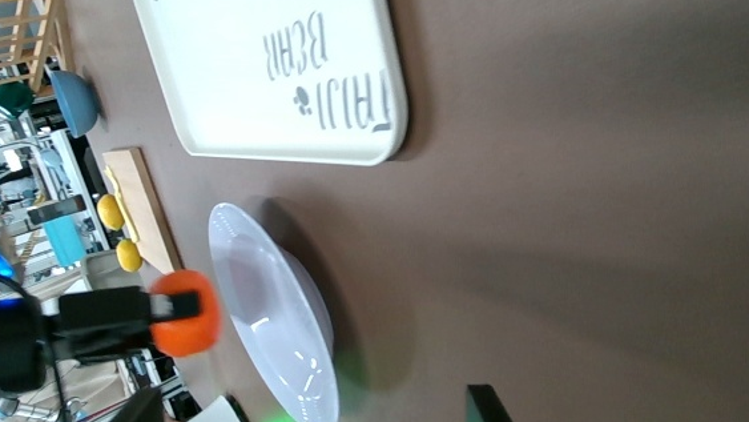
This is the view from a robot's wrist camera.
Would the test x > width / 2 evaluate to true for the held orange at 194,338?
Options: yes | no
no

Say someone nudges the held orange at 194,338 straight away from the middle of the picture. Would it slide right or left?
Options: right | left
left

